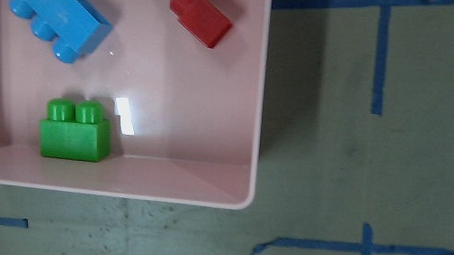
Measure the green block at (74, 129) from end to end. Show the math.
True size ≈ 6.9 cm
Endpoints: (39, 127), (110, 132)
Apparent size = √((110 − 39)² + (132 − 127)²) = 71 px
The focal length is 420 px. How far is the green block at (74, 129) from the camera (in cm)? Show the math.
Depth = focal length × true size / apparent size = 420 × 6.9 / 71 = 40.8 cm
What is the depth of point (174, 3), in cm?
38.7
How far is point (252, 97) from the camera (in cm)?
41.1
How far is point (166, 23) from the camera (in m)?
0.415
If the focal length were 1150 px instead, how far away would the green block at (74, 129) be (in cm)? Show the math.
Depth = focal length × true size / apparent size = 1150 × 6.9 / 71 = 111.8 cm
